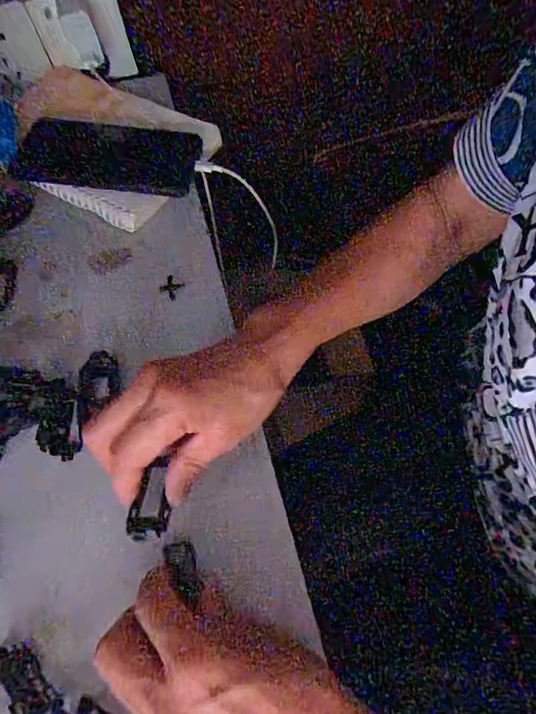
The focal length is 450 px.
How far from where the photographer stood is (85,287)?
377mm

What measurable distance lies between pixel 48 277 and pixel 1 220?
68mm

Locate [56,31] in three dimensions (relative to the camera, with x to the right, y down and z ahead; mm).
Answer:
(-209, -322, 445)

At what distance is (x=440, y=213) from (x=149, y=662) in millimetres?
340

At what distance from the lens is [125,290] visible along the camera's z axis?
37.4cm

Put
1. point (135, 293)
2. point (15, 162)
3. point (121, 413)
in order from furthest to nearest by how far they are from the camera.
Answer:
point (15, 162)
point (135, 293)
point (121, 413)

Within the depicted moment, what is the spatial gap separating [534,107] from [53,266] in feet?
1.185

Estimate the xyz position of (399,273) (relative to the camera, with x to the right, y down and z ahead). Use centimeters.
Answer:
(10.6, -6.7, 36.5)

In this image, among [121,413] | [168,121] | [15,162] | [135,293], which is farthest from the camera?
[168,121]

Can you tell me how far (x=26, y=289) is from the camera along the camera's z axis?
0.377 metres

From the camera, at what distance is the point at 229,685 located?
19.3cm

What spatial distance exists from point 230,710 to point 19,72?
56.9 centimetres

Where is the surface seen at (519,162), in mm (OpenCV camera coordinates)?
(150, -116, 271)

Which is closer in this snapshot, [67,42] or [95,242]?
[95,242]

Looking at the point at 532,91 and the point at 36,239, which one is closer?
the point at 532,91

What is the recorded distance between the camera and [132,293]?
1.223 ft

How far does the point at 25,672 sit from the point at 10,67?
52.9cm

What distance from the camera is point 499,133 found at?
278mm

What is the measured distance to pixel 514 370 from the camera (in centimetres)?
24.4

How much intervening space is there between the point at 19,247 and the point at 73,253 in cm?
4.6

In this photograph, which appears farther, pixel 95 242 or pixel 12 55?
pixel 12 55

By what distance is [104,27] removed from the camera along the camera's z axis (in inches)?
18.37

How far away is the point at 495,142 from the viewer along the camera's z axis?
0.281 metres
